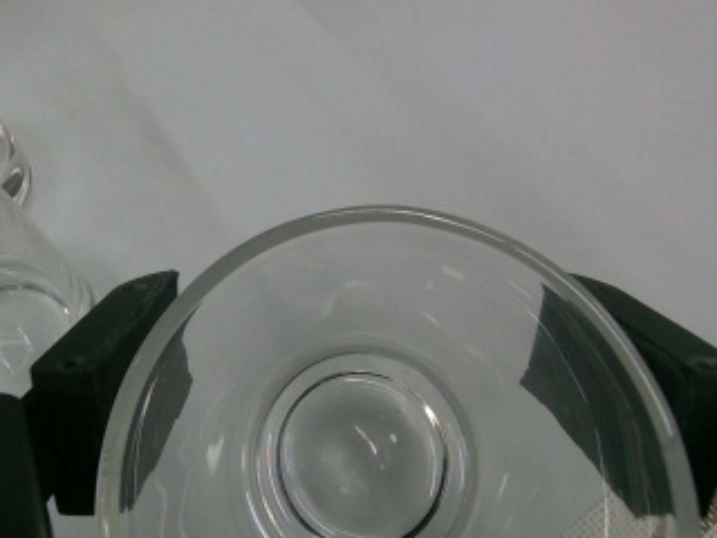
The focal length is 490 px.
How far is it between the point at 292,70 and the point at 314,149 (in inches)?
1.75

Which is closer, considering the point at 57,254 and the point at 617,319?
the point at 617,319

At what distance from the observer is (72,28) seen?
0.724ft

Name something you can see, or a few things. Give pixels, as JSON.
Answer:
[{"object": "clear drinking glass", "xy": [373, 447]}]

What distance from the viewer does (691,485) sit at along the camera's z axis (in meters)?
0.067

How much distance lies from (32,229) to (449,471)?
0.171 metres

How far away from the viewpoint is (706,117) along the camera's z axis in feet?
0.720

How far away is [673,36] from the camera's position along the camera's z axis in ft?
0.779

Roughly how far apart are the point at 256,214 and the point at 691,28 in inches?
8.76

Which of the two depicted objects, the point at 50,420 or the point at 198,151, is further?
the point at 198,151

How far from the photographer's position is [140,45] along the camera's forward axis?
0.218 m

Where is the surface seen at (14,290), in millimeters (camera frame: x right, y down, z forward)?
(-123, 8, 164)

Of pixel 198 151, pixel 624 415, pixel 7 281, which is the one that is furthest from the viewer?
pixel 198 151

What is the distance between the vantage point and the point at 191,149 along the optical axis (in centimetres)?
19.8

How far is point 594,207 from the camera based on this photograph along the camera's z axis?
19.8cm

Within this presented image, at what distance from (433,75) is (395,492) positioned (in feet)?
0.583

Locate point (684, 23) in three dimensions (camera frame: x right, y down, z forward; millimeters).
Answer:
(153, -116, 241)

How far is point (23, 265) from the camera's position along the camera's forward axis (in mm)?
167
